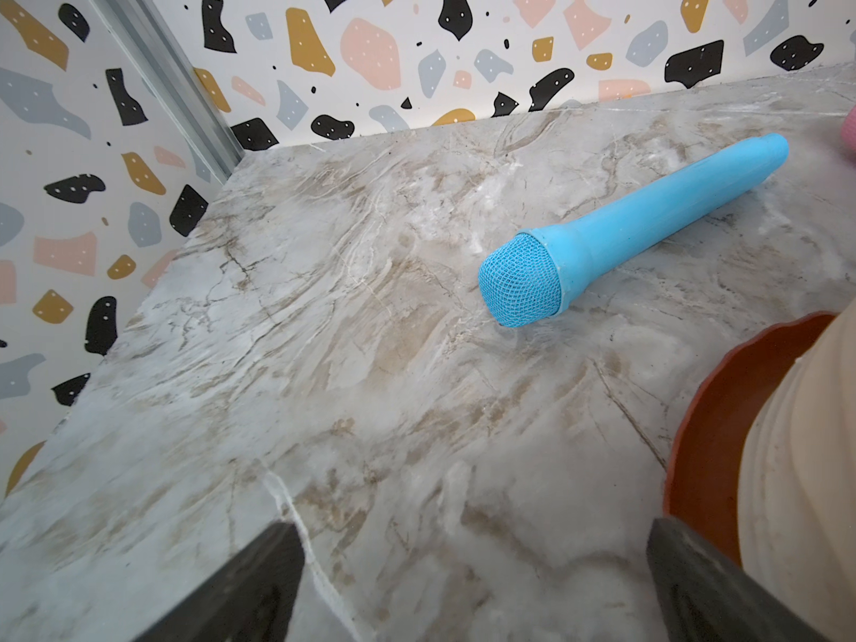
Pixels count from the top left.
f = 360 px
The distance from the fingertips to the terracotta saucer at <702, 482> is 11.0 centimetres.
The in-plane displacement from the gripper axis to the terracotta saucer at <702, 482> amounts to 9.5 centimetres to the right and 3.2 centimetres down.
